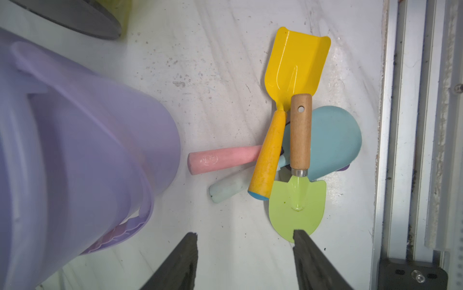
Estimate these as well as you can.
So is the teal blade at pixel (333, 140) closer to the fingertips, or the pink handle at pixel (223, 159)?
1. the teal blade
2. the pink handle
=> 2
